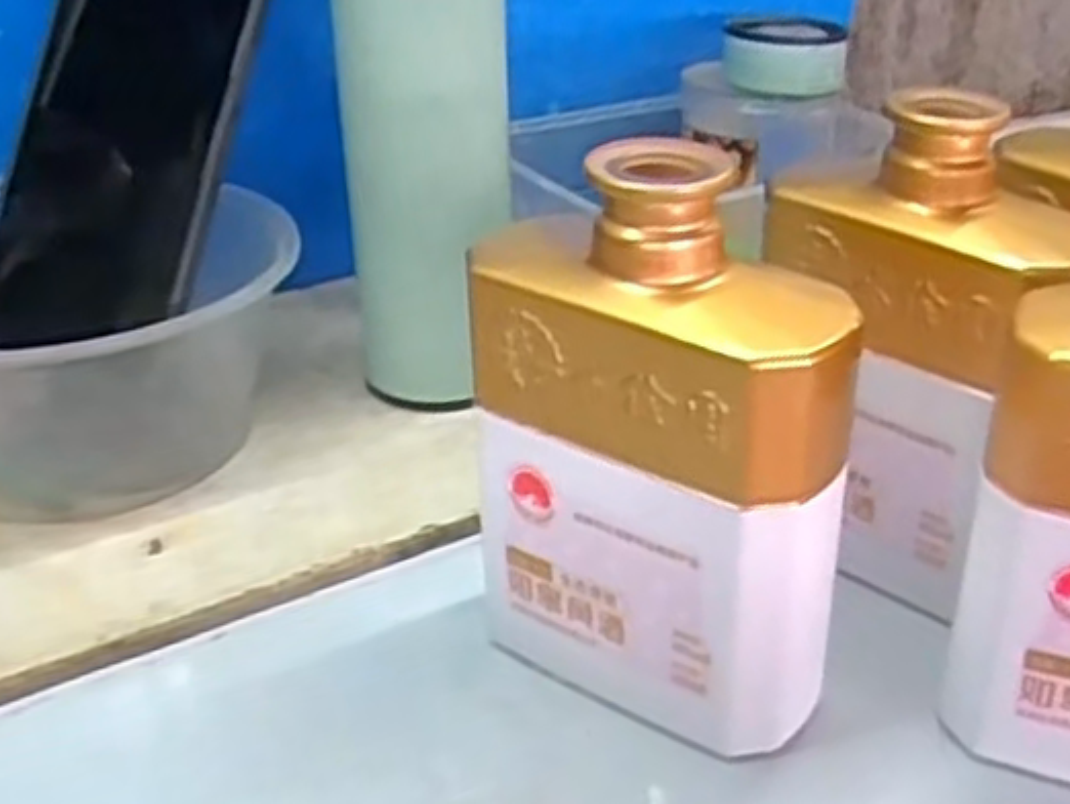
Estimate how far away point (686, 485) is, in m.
0.33
